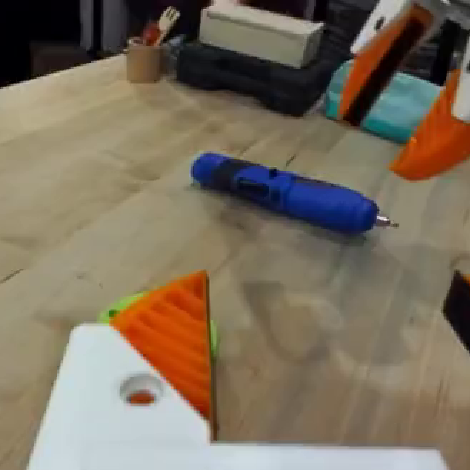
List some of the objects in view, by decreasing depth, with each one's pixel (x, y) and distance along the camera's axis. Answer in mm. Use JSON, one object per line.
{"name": "brown cup", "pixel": [145, 62], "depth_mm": 856}
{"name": "beige box", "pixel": [292, 42], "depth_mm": 850}
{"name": "black case", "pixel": [282, 89], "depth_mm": 832}
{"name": "blue electric screwdriver", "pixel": [335, 207], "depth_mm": 534}

